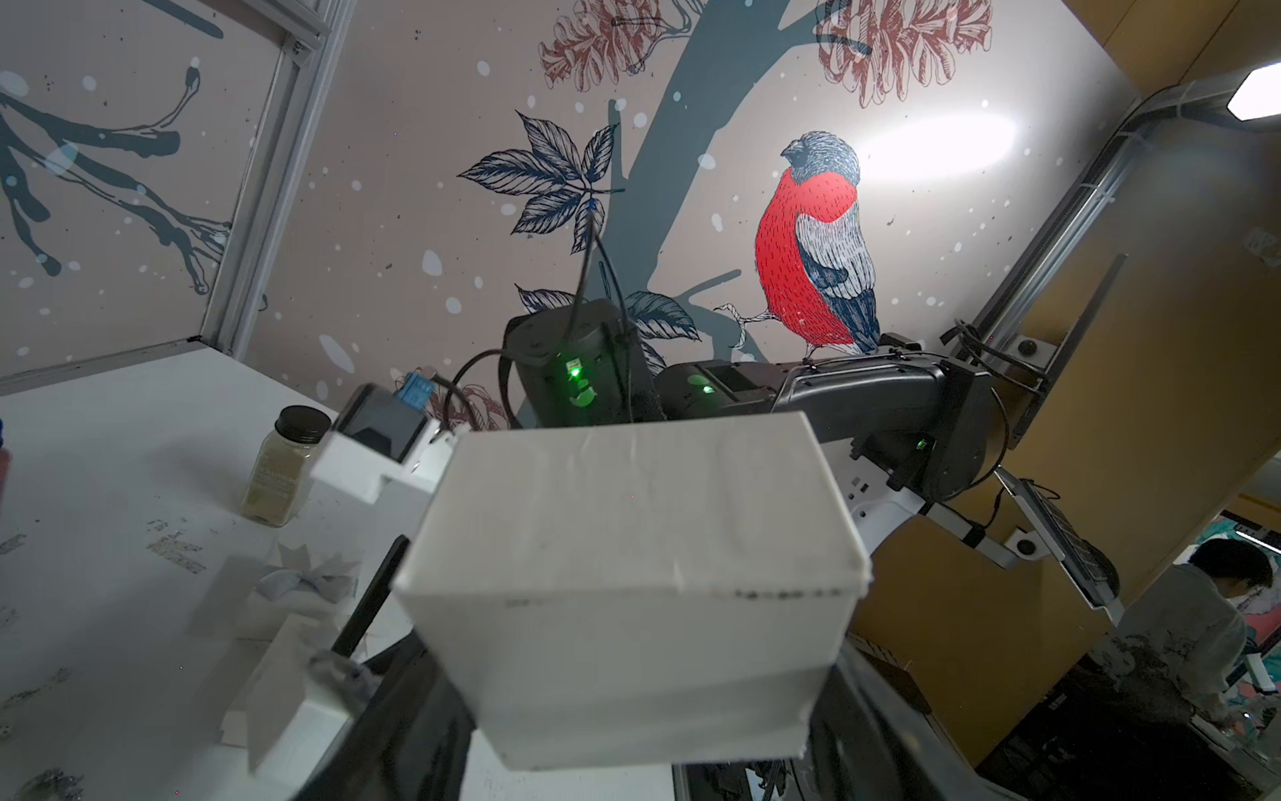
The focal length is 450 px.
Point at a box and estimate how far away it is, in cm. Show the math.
Location: (634, 577)
Opposite edges: (405, 609), (868, 580)
Size in the image = sqrt((868 - 405)**2 + (609 - 580)**2) = 464 px
Physical size ~ 6.9 cm
Distance from the camera = focal length * physical size / size in the image = 450 * 6.9 / 464 = 6.7 cm
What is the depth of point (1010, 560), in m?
0.734
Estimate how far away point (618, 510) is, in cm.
7.5
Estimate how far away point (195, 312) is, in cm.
61.9
